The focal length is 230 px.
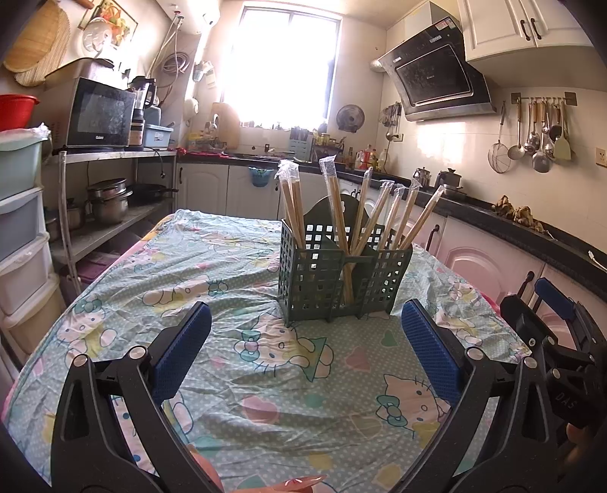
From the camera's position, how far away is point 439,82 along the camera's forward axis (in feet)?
3.403

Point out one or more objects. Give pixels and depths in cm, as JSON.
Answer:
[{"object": "patterned tablecloth", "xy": [266, 379], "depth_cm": 20.1}, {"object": "table", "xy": [235, 266], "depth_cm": 41.9}, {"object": "green slotted utensil holder", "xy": [343, 283], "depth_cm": 30.1}]

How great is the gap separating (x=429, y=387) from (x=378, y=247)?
22.6cm

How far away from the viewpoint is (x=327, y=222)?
340 mm

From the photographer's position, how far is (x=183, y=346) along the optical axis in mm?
75

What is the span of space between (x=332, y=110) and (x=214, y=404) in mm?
2479

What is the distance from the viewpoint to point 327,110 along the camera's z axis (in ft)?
6.973

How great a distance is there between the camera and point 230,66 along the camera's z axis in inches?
73.00

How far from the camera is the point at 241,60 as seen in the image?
6.071 ft

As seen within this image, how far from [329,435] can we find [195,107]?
2.310 meters

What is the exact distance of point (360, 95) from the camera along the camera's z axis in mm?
2082

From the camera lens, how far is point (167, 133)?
134.2cm

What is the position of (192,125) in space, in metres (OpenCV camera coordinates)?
(-1.068, -1.124, 1.876)

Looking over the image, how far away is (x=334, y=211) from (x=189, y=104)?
2.091 metres

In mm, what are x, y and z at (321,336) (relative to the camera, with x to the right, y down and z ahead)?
(23, 119, 278)

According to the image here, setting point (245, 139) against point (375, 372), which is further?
point (245, 139)

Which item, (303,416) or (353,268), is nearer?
(303,416)

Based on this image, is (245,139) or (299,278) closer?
(299,278)
